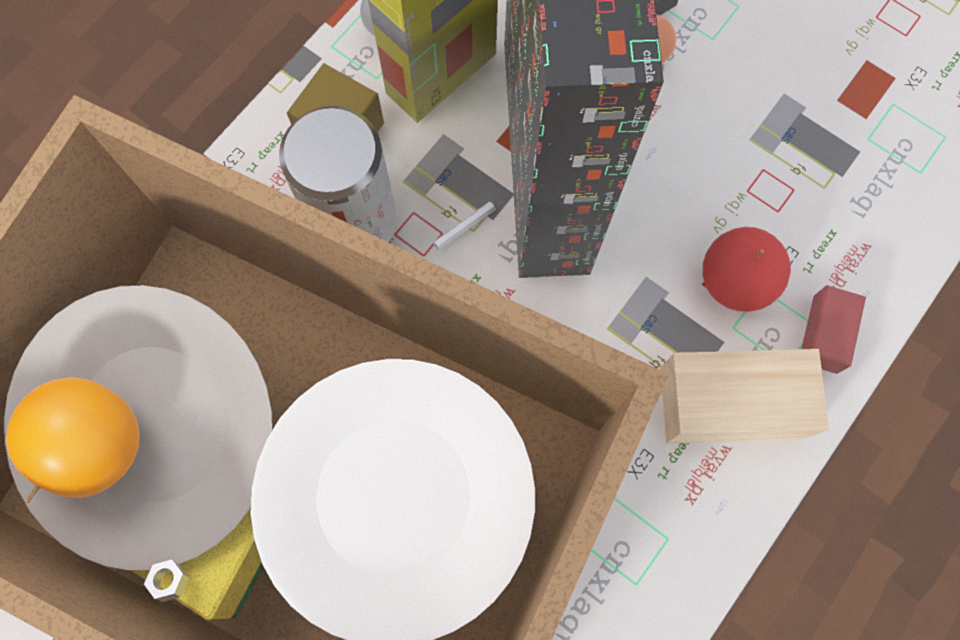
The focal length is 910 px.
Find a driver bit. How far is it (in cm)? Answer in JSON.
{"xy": [464, 225], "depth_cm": 68.9}
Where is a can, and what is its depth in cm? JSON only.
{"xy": [340, 168], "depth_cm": 57.6}
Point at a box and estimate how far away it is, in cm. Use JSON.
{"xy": [575, 121], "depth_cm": 44.9}
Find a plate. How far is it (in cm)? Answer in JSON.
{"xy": [177, 416], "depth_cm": 55.0}
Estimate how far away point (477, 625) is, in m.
0.616
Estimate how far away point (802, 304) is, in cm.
68.1
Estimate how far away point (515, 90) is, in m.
0.624
